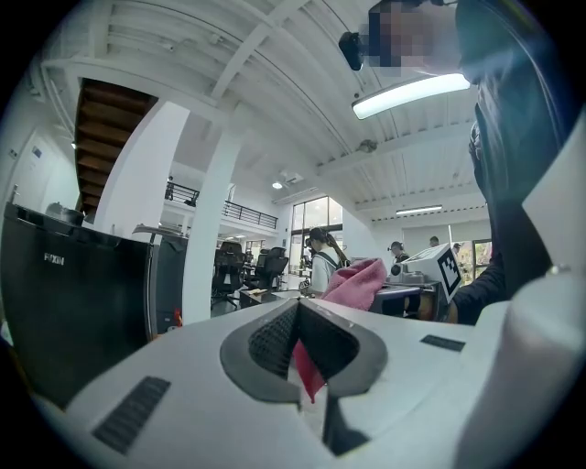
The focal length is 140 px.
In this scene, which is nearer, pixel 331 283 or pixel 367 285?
pixel 367 285

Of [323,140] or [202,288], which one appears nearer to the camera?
[202,288]

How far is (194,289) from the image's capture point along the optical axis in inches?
35.10

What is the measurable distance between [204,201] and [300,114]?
1.52 meters

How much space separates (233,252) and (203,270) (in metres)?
1.09

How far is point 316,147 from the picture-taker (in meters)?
2.00

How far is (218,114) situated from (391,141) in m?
2.26

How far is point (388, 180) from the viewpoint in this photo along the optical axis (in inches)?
99.68

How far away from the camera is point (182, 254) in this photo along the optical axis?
3.864 feet

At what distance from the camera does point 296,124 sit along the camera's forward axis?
1.59 meters

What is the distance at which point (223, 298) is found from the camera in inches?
86.18

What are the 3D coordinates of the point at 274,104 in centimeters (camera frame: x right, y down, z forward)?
(-26.9, -151.5, 131.6)

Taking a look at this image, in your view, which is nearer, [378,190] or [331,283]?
[331,283]

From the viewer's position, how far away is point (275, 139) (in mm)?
1689

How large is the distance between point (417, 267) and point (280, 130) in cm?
217.7

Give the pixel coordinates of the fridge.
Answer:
[55,311]

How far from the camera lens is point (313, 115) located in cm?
144.3

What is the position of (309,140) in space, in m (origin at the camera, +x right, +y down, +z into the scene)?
(0.201, -1.353, 1.863)
